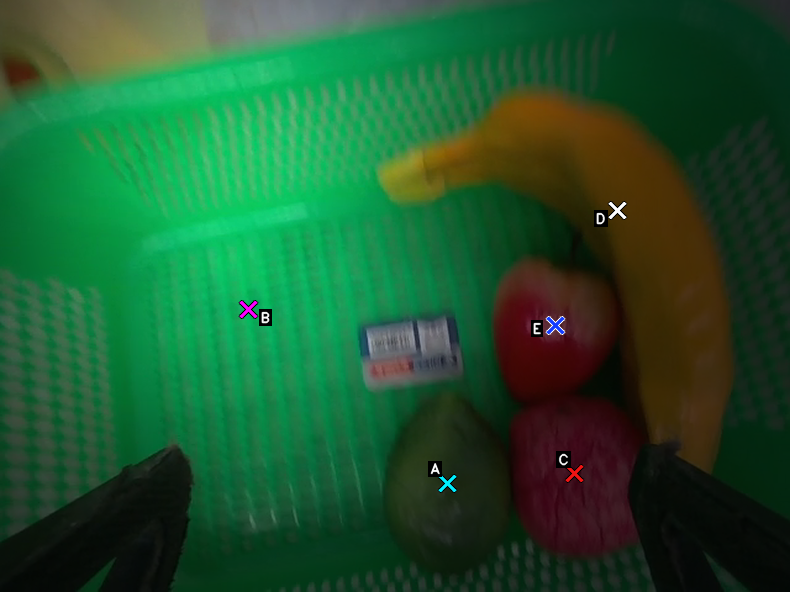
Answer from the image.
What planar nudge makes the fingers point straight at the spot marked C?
69 mm to the right; 80 mm down

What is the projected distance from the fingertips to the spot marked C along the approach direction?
77 mm

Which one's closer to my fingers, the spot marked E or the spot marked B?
The spot marked E

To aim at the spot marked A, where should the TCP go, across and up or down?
17 mm to the right; 90 mm down

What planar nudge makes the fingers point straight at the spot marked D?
79 mm to the right; 23 mm up

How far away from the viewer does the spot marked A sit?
207 mm

